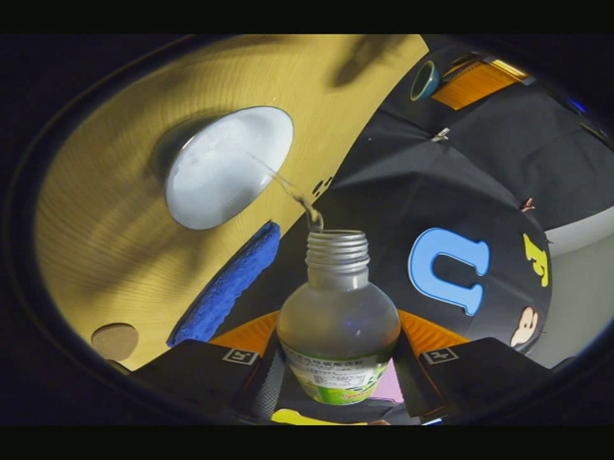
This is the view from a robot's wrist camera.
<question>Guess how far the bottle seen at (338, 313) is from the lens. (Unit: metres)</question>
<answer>0.08</answer>
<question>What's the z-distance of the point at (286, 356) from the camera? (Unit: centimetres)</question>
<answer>9</answer>
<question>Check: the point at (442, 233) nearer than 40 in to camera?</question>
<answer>Yes</answer>
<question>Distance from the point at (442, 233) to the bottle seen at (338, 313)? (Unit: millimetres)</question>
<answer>469</answer>
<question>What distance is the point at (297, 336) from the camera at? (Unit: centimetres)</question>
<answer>8</answer>
